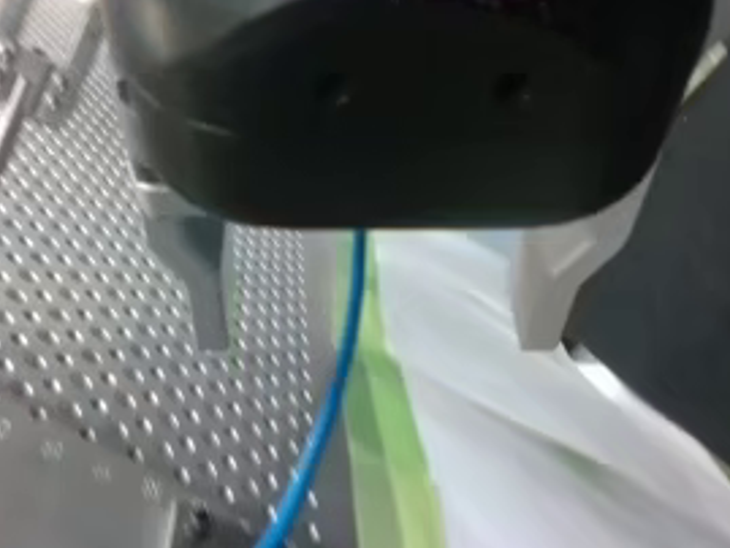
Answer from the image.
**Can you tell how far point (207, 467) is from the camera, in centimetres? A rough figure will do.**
34 cm

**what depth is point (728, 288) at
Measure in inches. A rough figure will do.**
32 in

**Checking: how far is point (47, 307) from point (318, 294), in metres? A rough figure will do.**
0.22 m

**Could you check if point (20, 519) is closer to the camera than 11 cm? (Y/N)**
N

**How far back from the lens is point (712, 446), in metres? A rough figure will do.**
0.78 m

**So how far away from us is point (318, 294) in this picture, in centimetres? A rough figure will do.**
56 cm

